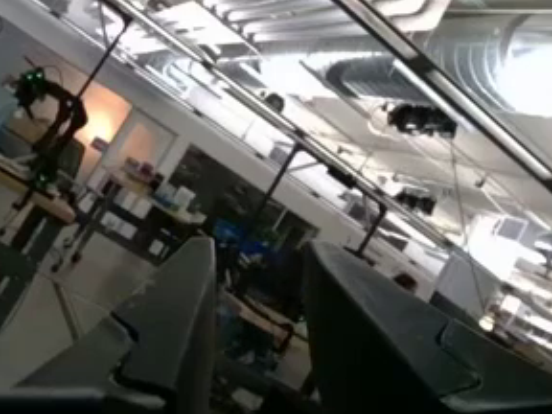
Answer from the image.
**Question:** Is the surface at (167, 202) at a shallower depth than the surface at (430, 184)?
**Answer:** yes

**Question:** The surface at (98, 217) from the surface at (430, 184), distance (m)?
**Answer:** 2.6

**Question:** Which is nearer to us in this shot, the surface at (98, 217) or the surface at (437, 376)?
**Answer:** surface at (437, 376)

**Question:** So is the surface at (177, 60) further from the camera than 2 m, would you say?
**Answer:** yes

**Question:** Distance of the surface at (177, 60) relative to the surface at (437, 376) (m)?
**Answer:** 4.9

